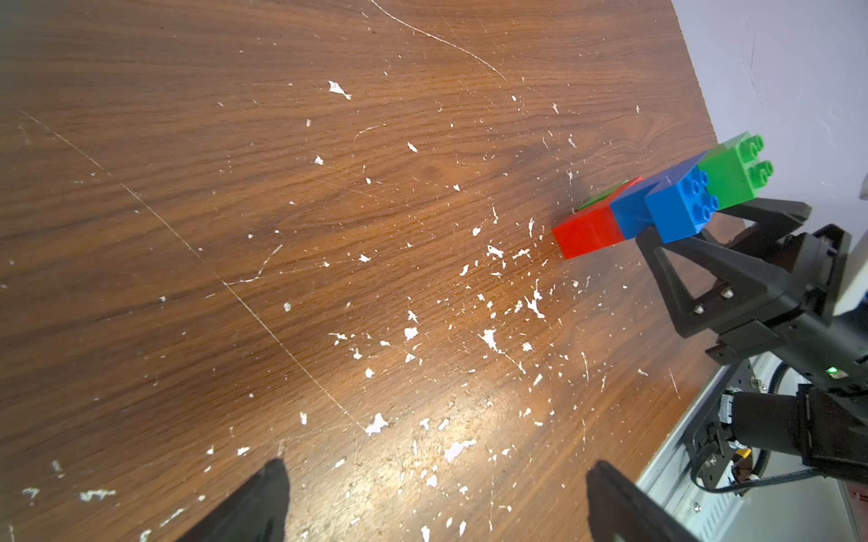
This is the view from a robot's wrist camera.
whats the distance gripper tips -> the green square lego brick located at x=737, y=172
Distance is 0.233 meters.
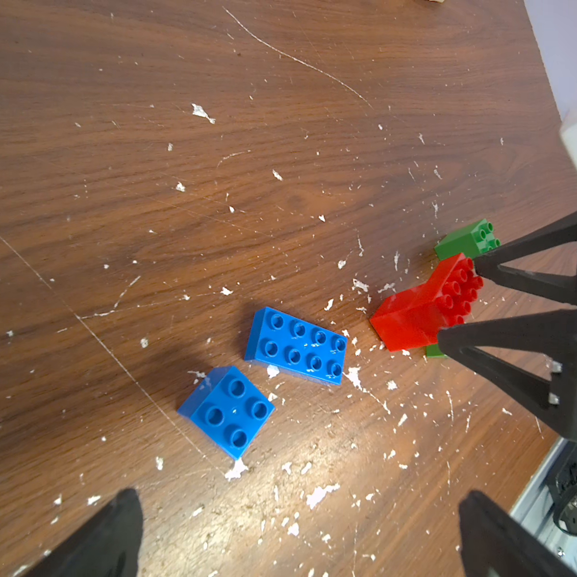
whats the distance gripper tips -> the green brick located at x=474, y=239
Distance is 0.273 meters.
